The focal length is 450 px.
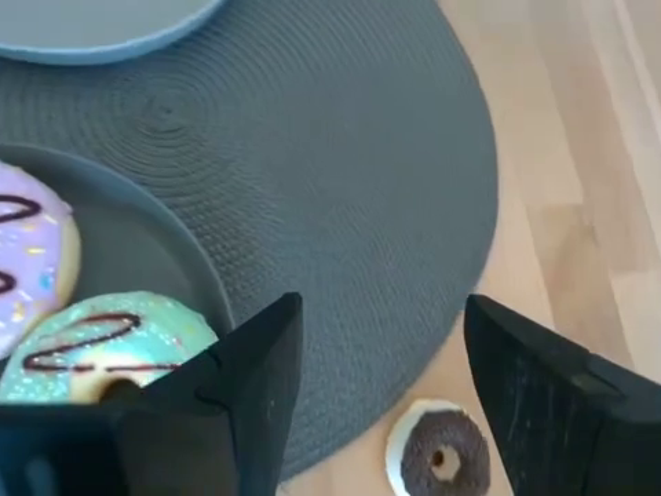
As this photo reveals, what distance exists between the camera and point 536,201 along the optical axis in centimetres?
26.8

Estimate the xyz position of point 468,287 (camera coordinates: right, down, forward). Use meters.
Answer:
(0.075, 0.021, 0.239)

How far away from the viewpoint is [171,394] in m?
0.06

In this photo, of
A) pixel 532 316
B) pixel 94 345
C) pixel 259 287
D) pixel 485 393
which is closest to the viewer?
pixel 485 393

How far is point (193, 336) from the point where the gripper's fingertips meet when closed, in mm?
88

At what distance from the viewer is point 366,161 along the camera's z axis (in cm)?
24.5

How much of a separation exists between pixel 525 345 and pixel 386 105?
0.675 ft

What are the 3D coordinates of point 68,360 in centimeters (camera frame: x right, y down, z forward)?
(-9.0, 3.9, 15.6)

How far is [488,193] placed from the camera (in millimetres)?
259

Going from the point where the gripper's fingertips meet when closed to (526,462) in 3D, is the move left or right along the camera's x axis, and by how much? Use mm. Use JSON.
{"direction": "right", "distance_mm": 21}

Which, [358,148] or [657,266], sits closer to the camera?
[358,148]

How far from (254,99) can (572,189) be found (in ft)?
0.66

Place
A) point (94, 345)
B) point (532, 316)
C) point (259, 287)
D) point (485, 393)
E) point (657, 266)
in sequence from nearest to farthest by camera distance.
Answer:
1. point (485, 393)
2. point (94, 345)
3. point (259, 287)
4. point (532, 316)
5. point (657, 266)

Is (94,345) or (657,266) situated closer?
(94,345)

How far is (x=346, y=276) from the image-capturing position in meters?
0.22

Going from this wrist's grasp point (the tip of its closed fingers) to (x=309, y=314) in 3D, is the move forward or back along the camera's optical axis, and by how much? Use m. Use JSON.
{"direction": "forward", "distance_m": 0.106}

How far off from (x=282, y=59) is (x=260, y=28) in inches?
0.88

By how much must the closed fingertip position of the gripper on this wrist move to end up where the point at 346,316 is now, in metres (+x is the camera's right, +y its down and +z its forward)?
(-0.007, 0.014, 0.110)

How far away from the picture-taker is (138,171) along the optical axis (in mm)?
215

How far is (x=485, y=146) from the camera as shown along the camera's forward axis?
0.27 metres

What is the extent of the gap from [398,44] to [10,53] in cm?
19.9

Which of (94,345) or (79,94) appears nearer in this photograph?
(94,345)

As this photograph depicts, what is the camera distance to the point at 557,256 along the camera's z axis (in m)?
0.26

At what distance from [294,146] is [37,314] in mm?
137

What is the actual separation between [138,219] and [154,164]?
0.03 metres

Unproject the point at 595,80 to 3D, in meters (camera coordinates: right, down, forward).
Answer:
(0.188, -0.118, 0.309)

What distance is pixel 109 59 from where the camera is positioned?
21.4 cm
